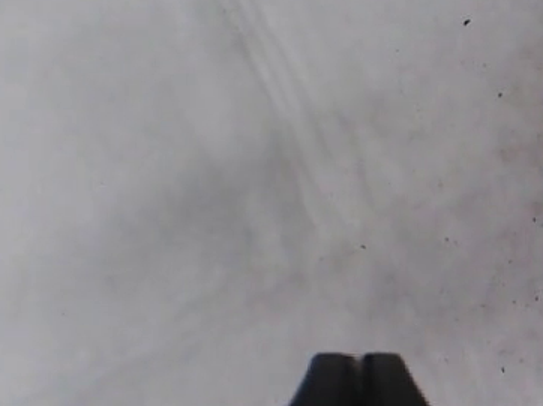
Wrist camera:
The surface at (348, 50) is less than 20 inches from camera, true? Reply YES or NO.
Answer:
YES.
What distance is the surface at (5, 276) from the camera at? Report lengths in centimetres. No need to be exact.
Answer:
Around 25 centimetres.
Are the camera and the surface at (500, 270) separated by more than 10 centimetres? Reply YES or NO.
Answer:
YES.
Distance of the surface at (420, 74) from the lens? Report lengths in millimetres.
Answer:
Around 246 millimetres.
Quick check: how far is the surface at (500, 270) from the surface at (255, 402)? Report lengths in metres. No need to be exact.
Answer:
Around 0.09 metres.
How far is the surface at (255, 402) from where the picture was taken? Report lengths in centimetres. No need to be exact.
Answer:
Around 25 centimetres.
